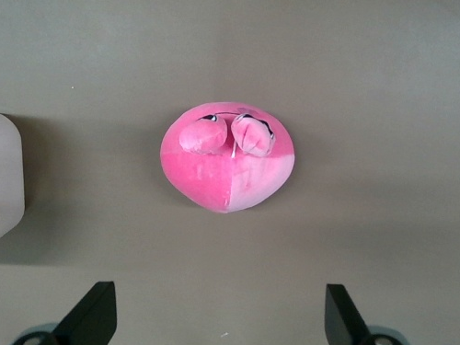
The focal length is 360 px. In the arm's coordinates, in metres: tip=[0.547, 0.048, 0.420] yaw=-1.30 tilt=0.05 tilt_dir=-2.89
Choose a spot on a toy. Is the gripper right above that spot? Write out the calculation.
Toy: pixel (225, 153)
Going straight down, the gripper lands at: (237, 172)
Offset right in the picture ≈ -0.013 m
Offset up in the picture ≈ 0.025 m
Picture right, in the arm's axes = (cos(yaw), sin(yaw)) = (cos(-1.30), sin(-1.30)) = (0.267, -0.964)
Picture up, in the arm's axes = (-sin(yaw), cos(yaw)) = (0.964, 0.267)
Move = offset right · picture right + offset up · picture up = -0.013 · (0.267, -0.964) + 0.025 · (0.964, 0.267) = (0.021, 0.019) m
New position = tip + move = (0.547, 0.048) + (0.021, 0.019) = (0.568, 0.067) m
Distance to move = √(0.021² + 0.019²) = 0.028 m
Lined up (within 0.02 m)? 0.028 ≥ 0.02, so no
